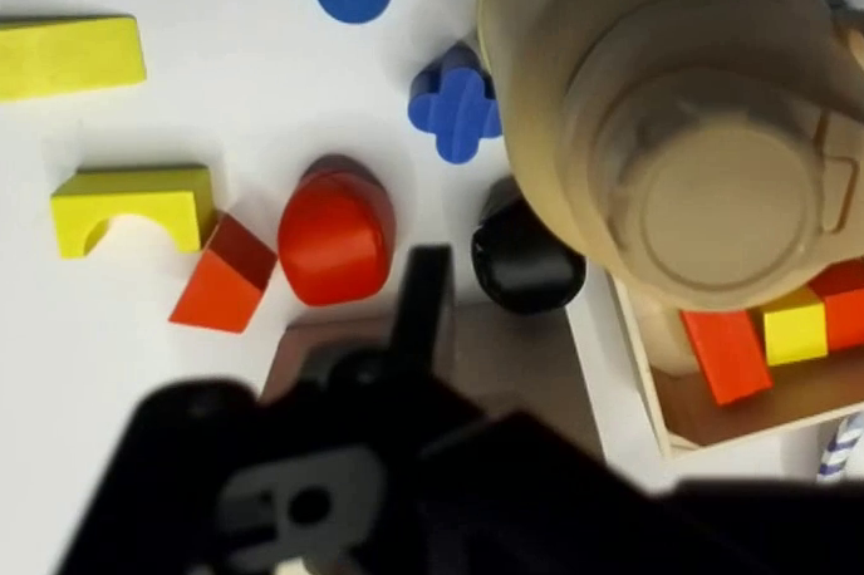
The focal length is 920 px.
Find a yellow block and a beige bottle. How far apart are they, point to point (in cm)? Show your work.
Yellow block: at (35, 55), depth ~ 40.3 cm
Beige bottle: at (716, 166), depth ~ 16.8 cm
Difference across the image ~ 25.4 cm
Depth difference = 40.3 - 16.8 = 23.5 cm
Straight-line distance = sqrt(difference across the image**2 + depth difference**2) = sqrt(25.4**2 + 23.5**2) = 34.6 cm
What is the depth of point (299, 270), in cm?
40.8
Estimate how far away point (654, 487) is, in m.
0.516
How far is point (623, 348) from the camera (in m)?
0.484
